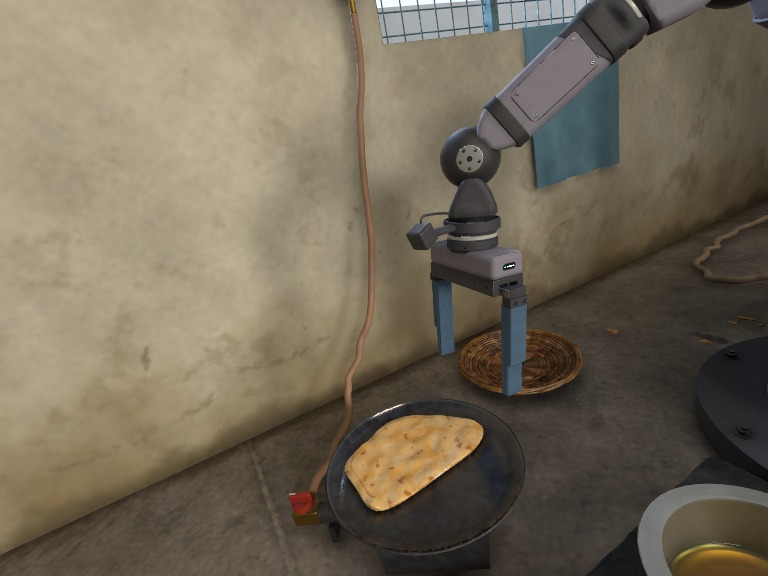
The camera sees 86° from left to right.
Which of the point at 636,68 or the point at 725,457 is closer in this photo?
the point at 725,457

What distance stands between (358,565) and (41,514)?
0.592 meters

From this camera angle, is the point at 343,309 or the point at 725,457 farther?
the point at 343,309

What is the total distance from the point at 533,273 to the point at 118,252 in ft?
3.232

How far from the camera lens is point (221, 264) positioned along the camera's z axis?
0.775 m

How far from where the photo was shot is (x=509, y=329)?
0.480 metres

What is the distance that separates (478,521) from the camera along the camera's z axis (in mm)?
477

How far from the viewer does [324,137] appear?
808 millimetres

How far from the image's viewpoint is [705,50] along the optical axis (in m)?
1.285

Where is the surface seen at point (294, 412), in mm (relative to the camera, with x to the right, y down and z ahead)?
(-198, 276, 917)

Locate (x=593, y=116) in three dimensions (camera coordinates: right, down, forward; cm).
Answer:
(57.0, -46.6, 112.4)

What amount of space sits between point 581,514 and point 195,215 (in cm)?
77.4

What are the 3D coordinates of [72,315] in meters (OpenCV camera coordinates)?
(-0.516, 0.046, 0.685)

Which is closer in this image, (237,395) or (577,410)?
(577,410)

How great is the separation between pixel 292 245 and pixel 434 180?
0.359 meters

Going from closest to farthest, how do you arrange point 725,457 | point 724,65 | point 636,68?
point 725,457 < point 636,68 < point 724,65

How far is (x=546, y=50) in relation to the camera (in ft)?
1.387

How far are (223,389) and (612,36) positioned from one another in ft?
2.708

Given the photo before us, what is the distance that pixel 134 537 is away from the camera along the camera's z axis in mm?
696

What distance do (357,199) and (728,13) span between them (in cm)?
138.8

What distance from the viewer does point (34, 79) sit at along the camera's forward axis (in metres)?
0.599

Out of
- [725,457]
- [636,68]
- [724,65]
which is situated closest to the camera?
[725,457]

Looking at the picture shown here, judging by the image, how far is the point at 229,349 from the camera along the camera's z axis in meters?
0.818
